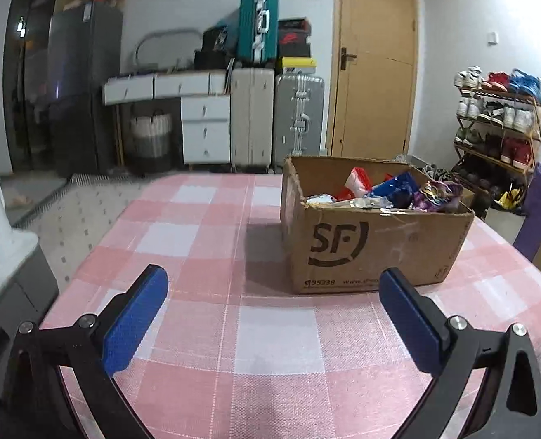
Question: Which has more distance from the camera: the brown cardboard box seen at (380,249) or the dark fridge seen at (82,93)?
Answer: dark fridge

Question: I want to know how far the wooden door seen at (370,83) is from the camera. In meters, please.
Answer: 2.735

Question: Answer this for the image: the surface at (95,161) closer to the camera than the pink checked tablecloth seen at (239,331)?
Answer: No

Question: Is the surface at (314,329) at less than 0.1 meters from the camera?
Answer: No

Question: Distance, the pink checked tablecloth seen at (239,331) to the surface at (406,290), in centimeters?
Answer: 20.9

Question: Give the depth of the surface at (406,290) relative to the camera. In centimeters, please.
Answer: 8.7

